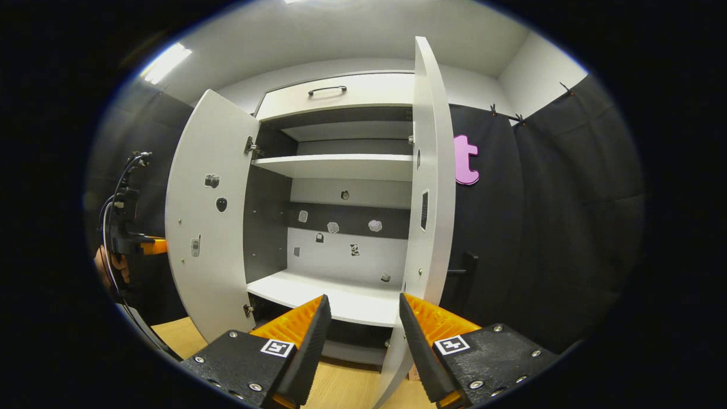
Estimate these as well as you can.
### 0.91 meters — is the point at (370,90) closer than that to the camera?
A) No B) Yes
B

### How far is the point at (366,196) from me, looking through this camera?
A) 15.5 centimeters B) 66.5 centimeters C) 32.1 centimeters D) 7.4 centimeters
B

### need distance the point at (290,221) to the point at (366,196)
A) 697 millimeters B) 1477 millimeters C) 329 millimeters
C

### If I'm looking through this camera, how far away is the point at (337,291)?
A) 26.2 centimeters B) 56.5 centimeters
B

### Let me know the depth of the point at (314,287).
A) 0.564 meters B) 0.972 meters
A

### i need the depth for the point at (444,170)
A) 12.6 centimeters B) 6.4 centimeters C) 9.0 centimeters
A

